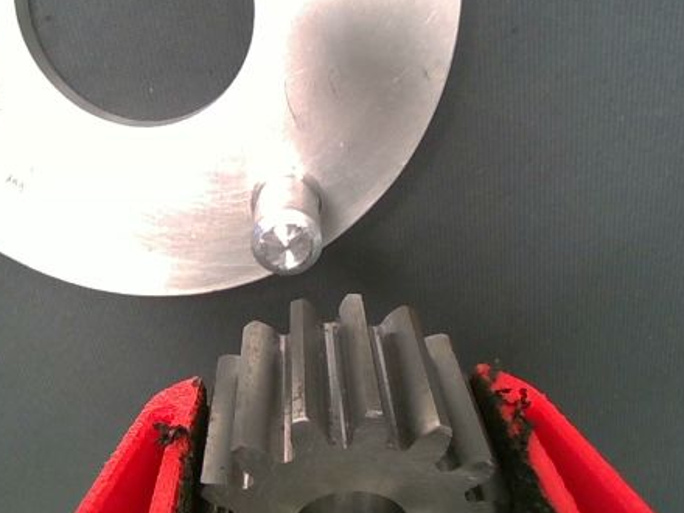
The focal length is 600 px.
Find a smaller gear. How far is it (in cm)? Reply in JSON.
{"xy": [348, 490], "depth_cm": 7.6}
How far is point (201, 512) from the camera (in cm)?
7.8
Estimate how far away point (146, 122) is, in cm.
13.9
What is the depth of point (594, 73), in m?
0.14
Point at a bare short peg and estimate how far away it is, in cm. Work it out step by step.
Position in the image: (286, 232)
Edge pixels: (254, 225), (321, 225)
Size in pixels = 321 − 254 = 67 px
Physical size ≈ 1.4 cm
Depth = focal length × physical size / size in pixels = 600 × 1.4 / 67 = 12.5 cm
